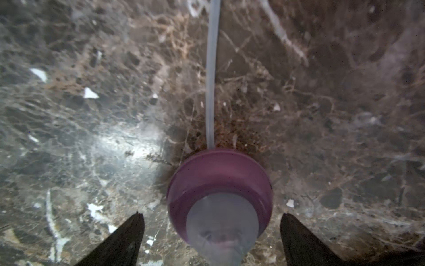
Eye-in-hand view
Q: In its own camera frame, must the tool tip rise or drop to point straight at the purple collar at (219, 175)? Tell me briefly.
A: Direction: up.
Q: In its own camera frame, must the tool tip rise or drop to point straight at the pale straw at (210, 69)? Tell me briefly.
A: Direction: up.
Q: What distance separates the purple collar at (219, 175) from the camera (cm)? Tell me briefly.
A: Estimated at 7.8 centimeters.
